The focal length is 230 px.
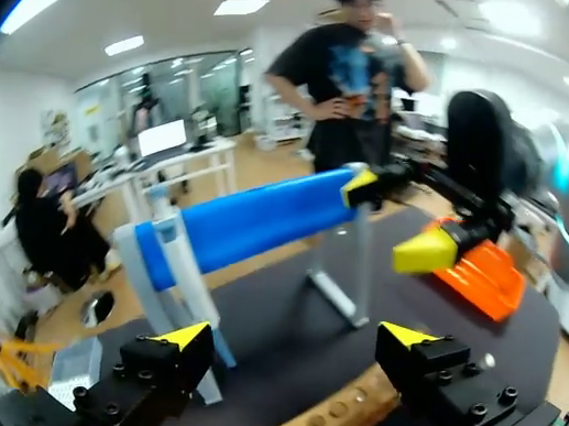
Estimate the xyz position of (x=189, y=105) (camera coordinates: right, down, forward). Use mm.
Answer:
(-2241, -2622, 4837)

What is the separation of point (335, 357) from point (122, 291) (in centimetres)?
175.7

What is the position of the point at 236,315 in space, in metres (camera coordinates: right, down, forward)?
(-0.094, 0.192, 0.407)

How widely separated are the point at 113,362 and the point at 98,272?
1.658m

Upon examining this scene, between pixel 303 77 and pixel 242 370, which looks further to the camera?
pixel 303 77

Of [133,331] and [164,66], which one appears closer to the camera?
[133,331]

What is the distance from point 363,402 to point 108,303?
1818 millimetres

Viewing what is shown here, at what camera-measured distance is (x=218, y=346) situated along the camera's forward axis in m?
0.224

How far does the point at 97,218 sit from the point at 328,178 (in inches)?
134.62

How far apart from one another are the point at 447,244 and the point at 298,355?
1.035 feet

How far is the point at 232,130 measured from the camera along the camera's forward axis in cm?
564.3

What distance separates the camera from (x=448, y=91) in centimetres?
378.0

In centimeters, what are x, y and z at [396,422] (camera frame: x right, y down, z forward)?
(16.4, 29.9, 20.6)

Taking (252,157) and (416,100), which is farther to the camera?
(416,100)

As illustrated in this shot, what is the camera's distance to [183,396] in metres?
0.060

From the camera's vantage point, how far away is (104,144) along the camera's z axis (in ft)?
13.345

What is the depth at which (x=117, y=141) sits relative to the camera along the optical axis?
4.242 meters

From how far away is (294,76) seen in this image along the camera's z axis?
83.4 centimetres

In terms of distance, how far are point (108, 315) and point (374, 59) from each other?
84.60 inches

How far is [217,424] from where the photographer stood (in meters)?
0.223

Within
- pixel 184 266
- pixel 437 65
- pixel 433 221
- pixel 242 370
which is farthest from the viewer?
pixel 437 65

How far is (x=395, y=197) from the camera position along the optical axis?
2446 mm

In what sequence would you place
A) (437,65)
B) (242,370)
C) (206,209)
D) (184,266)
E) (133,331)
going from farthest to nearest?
(437,65) → (133,331) → (242,370) → (206,209) → (184,266)
